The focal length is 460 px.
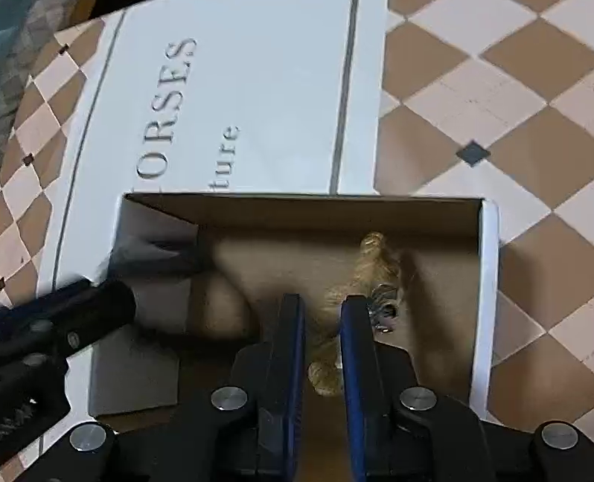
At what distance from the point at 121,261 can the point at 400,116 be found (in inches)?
6.74

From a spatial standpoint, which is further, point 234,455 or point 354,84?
point 354,84

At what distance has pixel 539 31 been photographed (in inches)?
8.68

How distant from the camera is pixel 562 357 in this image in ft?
0.631

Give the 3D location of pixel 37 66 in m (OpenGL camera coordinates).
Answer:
(-0.287, 0.181, -0.417)

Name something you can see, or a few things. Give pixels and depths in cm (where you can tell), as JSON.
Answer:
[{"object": "open white cardboard box", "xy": [486, 281], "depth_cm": 14.9}, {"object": "tan bead bracelet", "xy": [374, 266]}]

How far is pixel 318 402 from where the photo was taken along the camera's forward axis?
23.3 centimetres

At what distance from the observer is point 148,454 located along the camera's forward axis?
0.071 metres

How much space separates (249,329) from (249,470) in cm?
19.2

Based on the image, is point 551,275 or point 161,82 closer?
point 551,275

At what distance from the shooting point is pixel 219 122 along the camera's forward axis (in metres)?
0.297

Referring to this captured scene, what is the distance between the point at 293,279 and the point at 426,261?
0.073 metres

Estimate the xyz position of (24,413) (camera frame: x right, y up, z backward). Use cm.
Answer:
(-6.8, -4.5, -9.5)

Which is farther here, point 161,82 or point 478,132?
point 161,82

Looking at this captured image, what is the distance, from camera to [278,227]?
0.836 ft

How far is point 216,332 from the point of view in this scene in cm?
26.7

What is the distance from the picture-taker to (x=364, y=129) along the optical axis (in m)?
0.255

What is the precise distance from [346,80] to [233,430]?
0.768 ft
